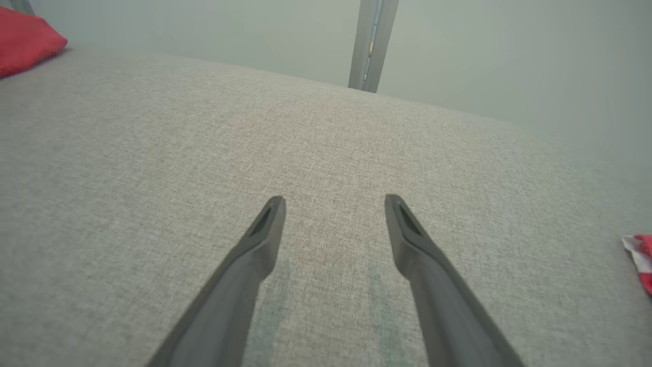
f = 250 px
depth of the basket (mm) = No basket visible
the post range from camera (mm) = 557
